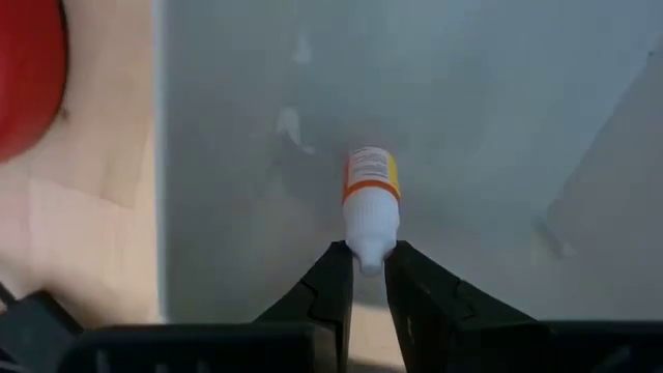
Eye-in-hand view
Estimate how far from the lens the spot at x=127, y=49 is. [cm] Reply in plain English.
Close to 11.6 cm.
Is the spot at x=367, y=126 or the spot at x=418, y=347 the nearer one? Reply in plain English.
Closer: the spot at x=418, y=347
Measure the straight-line distance from the spot at x=488, y=216 to the spot at x=537, y=305. [cm] Reply in plain English.
Straight line: 6.7 cm.
Is the spot at x=537, y=305 farther from the camera than the spot at x=488, y=216? True or false?
True.
Give the depth of the spot at x=263, y=277 relative to the camera. [cm] Reply in plain English.
I'd estimate 16.3 cm.
